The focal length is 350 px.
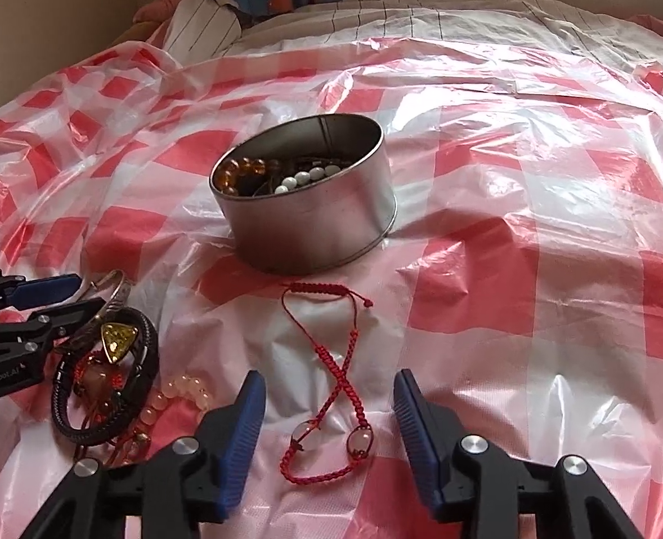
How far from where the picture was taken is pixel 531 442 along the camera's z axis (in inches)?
3.72

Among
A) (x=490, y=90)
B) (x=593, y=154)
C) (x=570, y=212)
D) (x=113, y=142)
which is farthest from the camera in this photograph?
(x=113, y=142)

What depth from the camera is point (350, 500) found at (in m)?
0.10

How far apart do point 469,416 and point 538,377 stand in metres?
0.03

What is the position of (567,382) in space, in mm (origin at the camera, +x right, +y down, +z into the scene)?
(90, 41, 105)

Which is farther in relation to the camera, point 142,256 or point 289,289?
point 142,256

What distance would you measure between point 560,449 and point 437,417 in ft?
0.18

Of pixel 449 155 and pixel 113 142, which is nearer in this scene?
pixel 449 155

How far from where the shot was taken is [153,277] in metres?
0.18

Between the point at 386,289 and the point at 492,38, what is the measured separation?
590 mm

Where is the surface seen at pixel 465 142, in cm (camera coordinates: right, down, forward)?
(9.1, -8.8, 21.5)

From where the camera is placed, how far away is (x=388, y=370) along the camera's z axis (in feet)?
0.42

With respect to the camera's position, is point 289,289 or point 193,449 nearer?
point 193,449

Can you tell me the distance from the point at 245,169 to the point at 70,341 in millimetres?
143

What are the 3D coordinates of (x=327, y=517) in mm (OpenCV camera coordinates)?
(-1, 81, 93)

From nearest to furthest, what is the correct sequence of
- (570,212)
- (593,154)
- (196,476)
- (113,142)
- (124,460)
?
1. (196,476)
2. (124,460)
3. (570,212)
4. (593,154)
5. (113,142)

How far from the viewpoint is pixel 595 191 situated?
0.502 ft

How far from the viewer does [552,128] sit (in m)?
0.21

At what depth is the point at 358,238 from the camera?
0.17 m

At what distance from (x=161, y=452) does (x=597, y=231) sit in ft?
0.63

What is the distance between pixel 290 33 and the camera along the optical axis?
618 mm

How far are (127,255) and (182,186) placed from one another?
7.2cm

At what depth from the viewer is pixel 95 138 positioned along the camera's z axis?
1.359 feet
